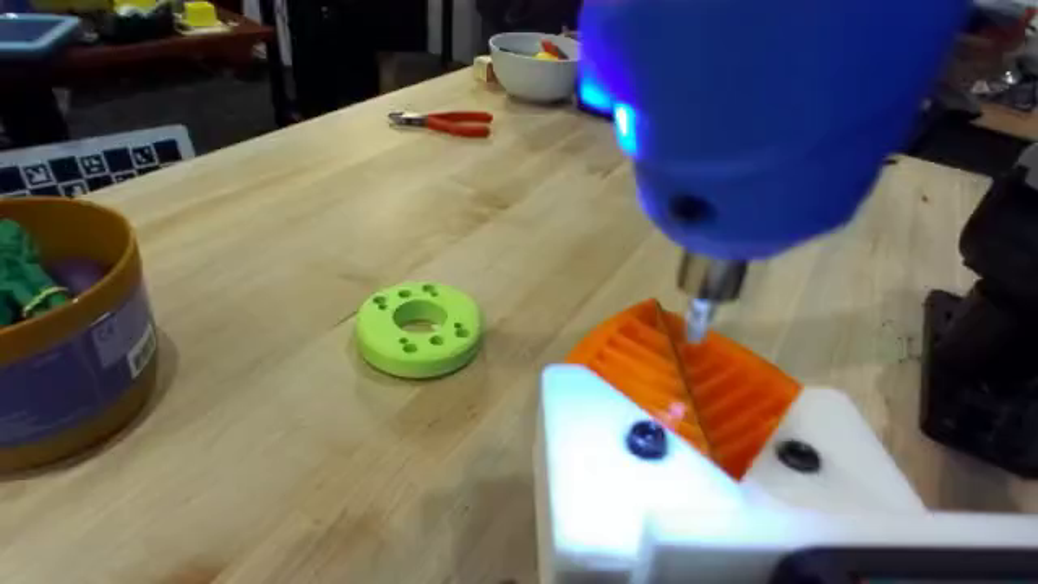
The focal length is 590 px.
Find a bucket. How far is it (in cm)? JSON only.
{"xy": [73, 347], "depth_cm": 29.0}
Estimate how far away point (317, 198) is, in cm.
58.7
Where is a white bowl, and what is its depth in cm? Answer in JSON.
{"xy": [536, 64], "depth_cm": 81.6}
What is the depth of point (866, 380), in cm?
43.4
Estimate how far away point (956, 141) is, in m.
1.143
